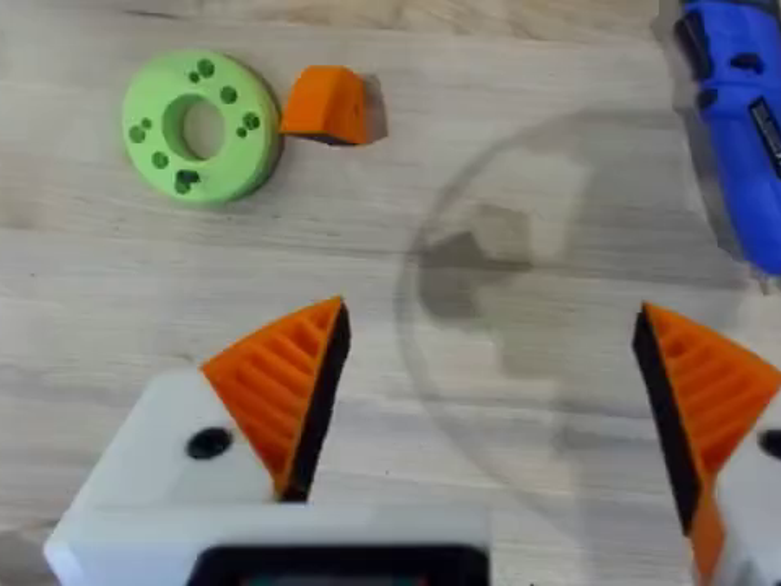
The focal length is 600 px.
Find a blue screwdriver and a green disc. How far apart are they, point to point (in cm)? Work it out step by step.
Blue screwdriver: pixel (733, 39), depth ≈ 30.8 cm
Green disc: pixel (186, 78), depth ≈ 34.2 cm
Difference across the image ≈ 30.0 cm
Depth difference = 34.2 − 30.8 = 3.4 cm
Total distance = √(difference across the image² + depth difference²) = √(30.0² + 3.4²) = 30.2 cm
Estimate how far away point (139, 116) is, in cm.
34.7
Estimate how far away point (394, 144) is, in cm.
36.3
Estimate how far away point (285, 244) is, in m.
0.38
